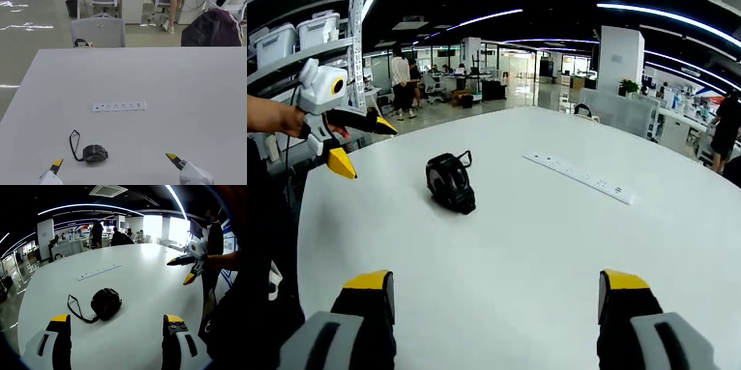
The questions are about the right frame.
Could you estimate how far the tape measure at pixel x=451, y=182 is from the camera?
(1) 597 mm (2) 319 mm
2
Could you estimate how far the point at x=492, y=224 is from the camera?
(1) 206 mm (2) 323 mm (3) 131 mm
2
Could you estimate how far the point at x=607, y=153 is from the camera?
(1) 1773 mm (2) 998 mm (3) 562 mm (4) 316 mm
3
